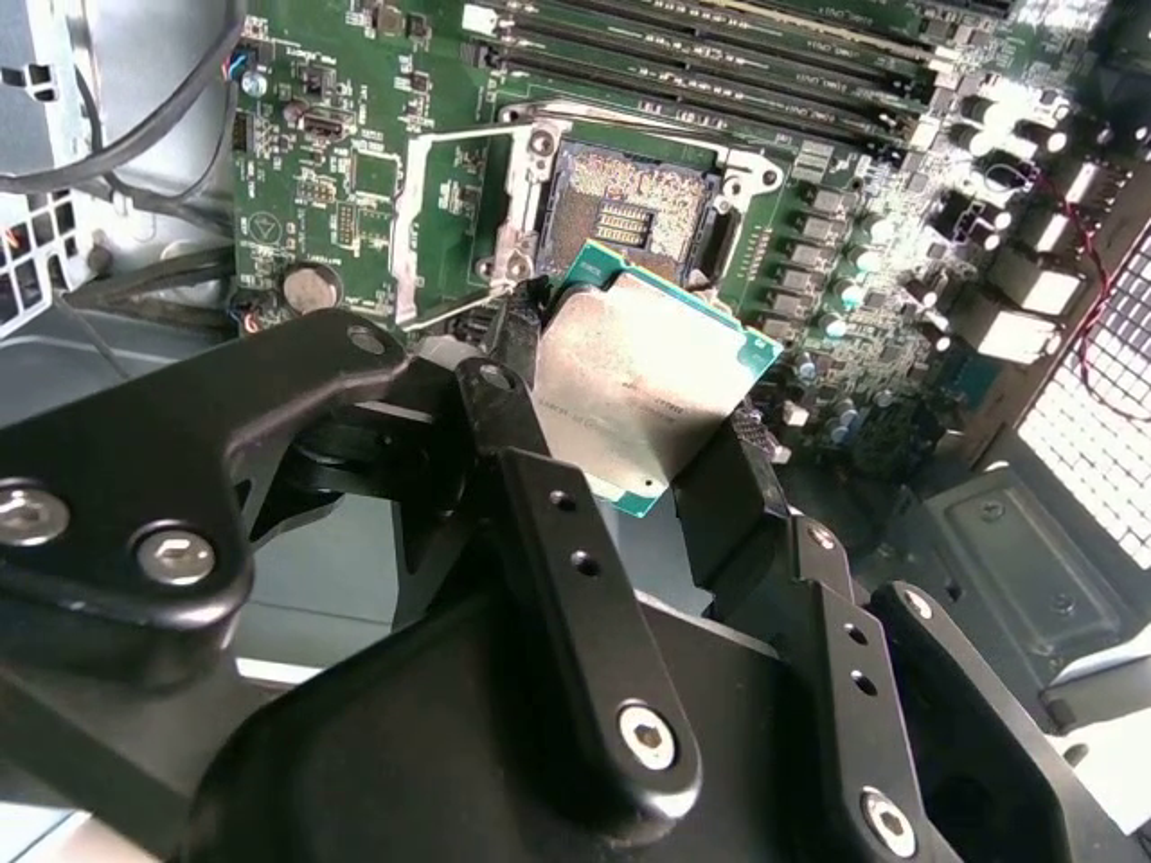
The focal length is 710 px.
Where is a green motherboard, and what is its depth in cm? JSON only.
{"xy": [774, 153], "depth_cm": 25.1}
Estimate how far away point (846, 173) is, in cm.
25.5
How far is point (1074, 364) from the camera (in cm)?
25.0
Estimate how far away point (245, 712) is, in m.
0.063
